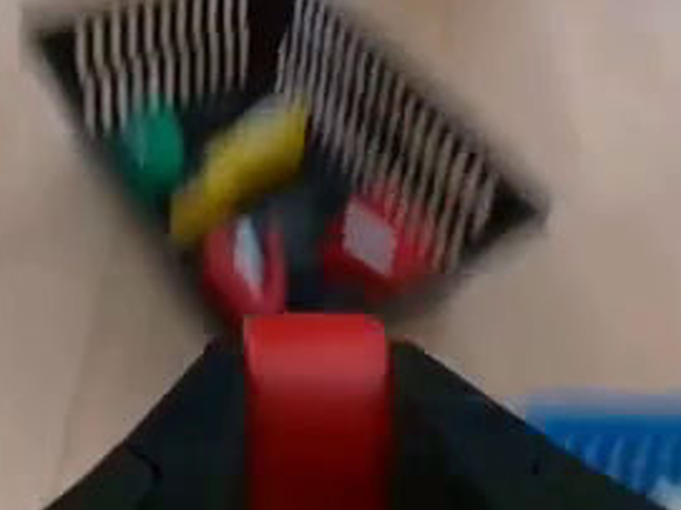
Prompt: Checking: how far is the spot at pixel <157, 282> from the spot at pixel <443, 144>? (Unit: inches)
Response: ~4.2 inches

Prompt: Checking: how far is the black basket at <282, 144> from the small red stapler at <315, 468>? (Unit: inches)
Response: ~8.5 inches

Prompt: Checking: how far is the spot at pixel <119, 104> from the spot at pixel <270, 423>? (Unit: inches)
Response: ~9.5 inches

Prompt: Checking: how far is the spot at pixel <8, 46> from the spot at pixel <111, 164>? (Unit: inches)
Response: ~4.7 inches

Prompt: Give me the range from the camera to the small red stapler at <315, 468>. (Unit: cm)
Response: ~9.2 centimetres

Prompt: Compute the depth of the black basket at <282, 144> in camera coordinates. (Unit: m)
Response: ~0.297 metres

